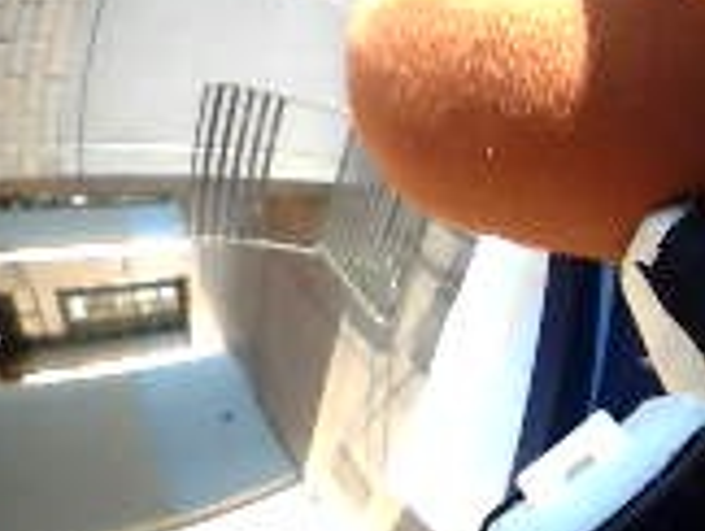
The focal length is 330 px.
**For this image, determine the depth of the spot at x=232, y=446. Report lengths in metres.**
~3.15 metres

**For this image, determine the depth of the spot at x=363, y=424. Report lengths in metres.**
~1.90 metres

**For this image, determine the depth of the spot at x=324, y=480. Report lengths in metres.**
~2.52 metres

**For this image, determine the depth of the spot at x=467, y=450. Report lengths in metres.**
~0.27 metres

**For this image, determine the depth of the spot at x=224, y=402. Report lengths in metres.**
~3.54 metres

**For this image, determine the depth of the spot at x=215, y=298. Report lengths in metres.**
~4.15 metres

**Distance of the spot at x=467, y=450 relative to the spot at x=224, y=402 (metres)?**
~3.86 metres

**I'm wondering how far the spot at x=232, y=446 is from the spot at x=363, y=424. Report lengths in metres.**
~2.02 metres

